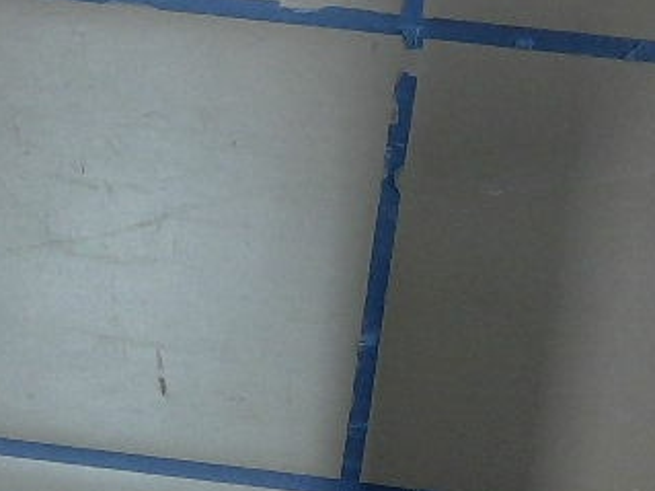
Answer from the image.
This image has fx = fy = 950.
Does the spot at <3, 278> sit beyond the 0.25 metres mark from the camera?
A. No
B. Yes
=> B.
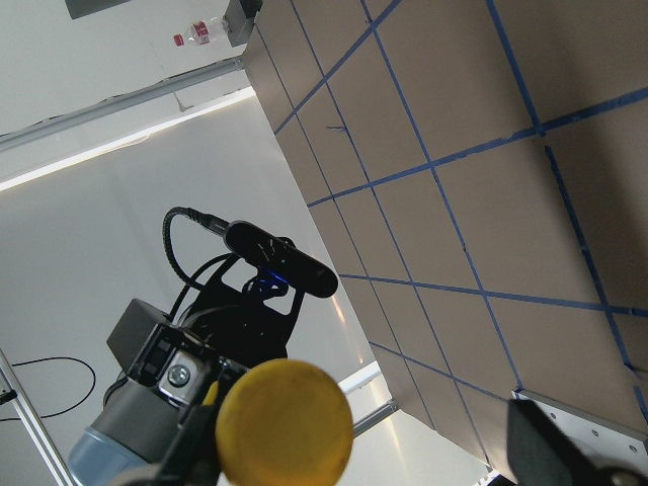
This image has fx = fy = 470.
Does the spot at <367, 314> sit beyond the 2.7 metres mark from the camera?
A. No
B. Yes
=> A.
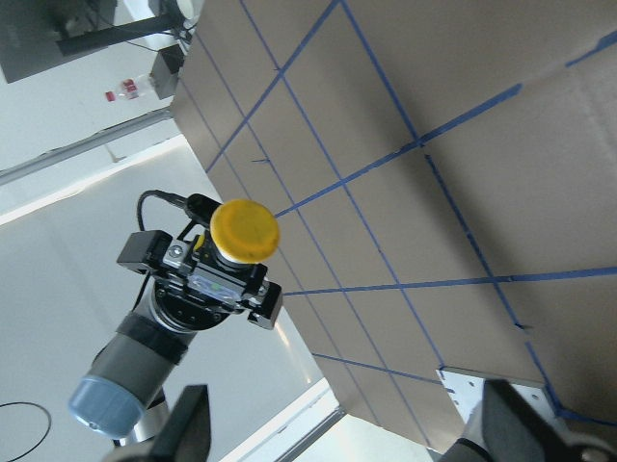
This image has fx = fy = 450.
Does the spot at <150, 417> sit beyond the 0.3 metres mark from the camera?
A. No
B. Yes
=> B.
